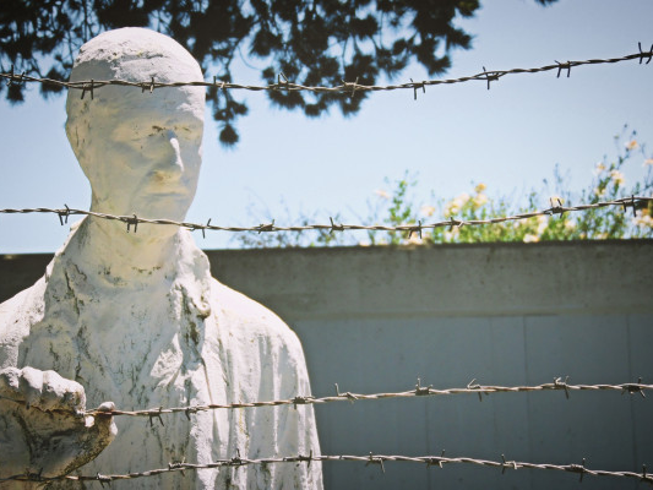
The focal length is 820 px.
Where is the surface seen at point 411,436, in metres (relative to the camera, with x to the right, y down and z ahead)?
(0.53, 1.21, 5.20)

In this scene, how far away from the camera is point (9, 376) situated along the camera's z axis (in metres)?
1.84

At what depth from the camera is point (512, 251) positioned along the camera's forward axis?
5.27 metres

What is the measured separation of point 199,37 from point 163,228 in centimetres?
291

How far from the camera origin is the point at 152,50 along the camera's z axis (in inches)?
95.0

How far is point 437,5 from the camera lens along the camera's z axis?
17.5 ft

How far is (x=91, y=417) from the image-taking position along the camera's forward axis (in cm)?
189

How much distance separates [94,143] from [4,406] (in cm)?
85

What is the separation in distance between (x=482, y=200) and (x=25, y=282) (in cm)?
333

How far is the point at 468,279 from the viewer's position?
207 inches

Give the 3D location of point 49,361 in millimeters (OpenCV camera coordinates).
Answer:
(-787, 333, 2329)

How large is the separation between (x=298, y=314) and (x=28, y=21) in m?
2.41

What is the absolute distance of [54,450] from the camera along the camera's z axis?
6.14ft

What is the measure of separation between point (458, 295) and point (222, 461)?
3.17 meters

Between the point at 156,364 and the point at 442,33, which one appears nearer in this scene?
the point at 156,364

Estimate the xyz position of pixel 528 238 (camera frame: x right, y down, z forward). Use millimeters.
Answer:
(1513, -50, 6191)

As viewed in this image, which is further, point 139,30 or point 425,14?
point 425,14

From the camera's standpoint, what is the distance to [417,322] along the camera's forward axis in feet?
17.3

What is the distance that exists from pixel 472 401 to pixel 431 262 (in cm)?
92

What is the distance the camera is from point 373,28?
5.28m
